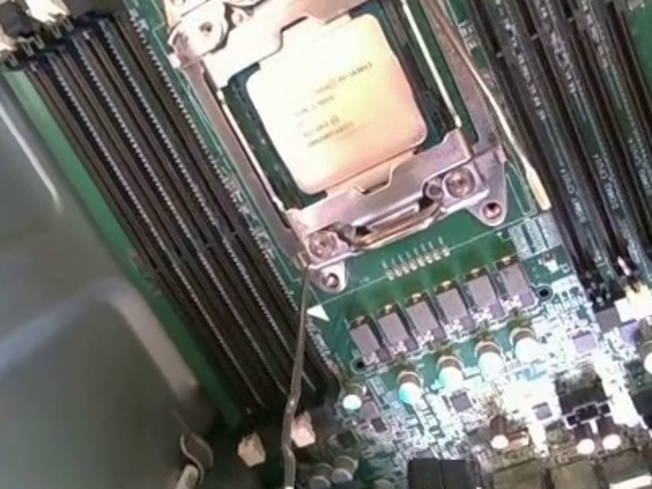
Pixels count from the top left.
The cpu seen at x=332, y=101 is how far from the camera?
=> The camera is 18.4 cm from the cpu seen at x=332, y=101.
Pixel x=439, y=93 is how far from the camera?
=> The camera is 18.3 cm from pixel x=439, y=93.
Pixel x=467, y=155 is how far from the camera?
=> The camera is 18.1 cm from pixel x=467, y=155.
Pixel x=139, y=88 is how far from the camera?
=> The camera is 20.1 cm from pixel x=139, y=88.
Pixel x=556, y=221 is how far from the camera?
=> The camera is 18.8 cm from pixel x=556, y=221.
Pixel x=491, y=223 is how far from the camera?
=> The camera is 19.1 cm from pixel x=491, y=223.
